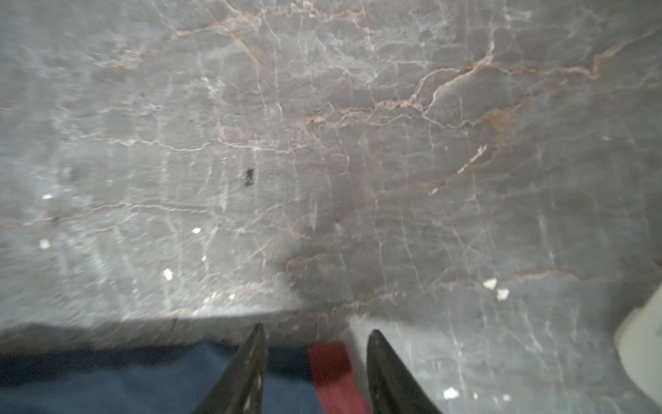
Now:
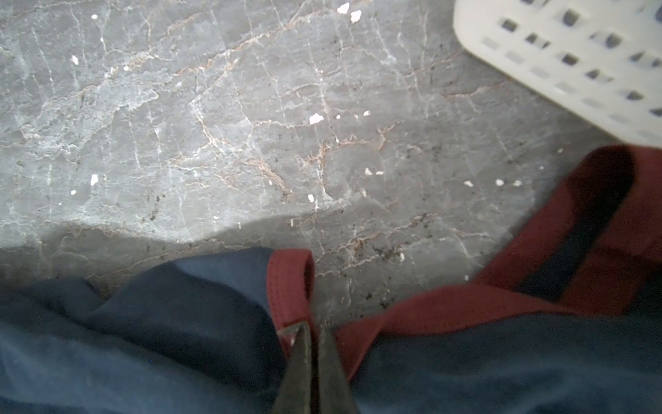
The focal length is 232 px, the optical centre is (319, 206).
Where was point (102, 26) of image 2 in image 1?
[204, 246]
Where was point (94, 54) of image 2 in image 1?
[191, 276]
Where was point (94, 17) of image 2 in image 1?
[195, 233]
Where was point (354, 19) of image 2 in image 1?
[497, 297]
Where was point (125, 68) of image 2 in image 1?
[229, 300]
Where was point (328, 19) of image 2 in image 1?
[470, 292]
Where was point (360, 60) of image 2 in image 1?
[500, 342]
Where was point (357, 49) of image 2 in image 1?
[498, 330]
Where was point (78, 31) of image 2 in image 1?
[173, 246]
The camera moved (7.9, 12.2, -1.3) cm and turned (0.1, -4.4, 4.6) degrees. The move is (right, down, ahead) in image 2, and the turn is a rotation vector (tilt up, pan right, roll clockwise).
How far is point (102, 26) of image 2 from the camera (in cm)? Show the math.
Same point in image 1: (204, 246)
Lens distortion: small, but non-square pixels can throw off triangulation
Depth ≈ 13.5 cm
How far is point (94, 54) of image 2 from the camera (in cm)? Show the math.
Same point in image 1: (191, 276)
Lens distortion: small, but non-square pixels can throw off triangulation
Depth ≈ 13.6 cm
